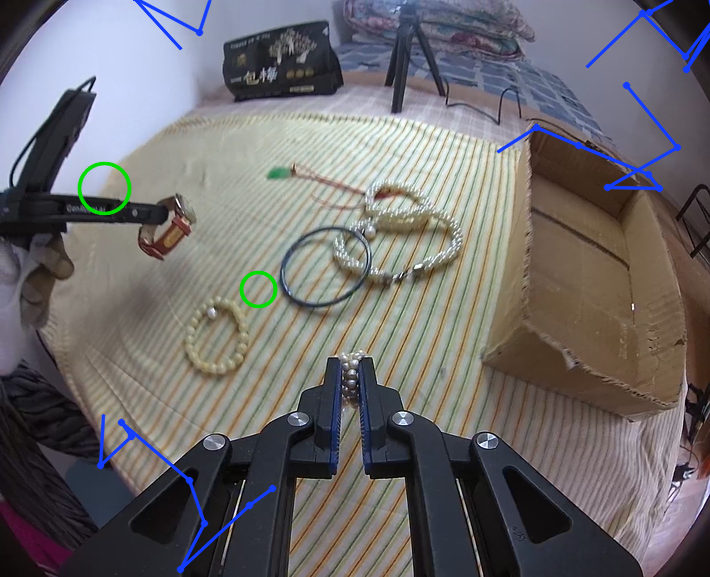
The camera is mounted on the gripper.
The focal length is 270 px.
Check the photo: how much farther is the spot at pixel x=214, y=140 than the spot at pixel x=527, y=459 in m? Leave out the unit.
0.214
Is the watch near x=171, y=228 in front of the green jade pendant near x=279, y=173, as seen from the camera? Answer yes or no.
yes
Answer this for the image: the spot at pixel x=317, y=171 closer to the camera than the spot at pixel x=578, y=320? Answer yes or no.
no
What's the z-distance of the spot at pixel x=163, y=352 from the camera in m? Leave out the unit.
0.182
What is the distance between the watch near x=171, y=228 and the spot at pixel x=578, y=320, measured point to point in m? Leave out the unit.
0.327
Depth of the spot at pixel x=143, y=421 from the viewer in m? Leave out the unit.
0.153
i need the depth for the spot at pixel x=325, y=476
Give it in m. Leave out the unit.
0.065
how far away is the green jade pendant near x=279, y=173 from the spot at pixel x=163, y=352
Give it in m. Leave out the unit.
0.213
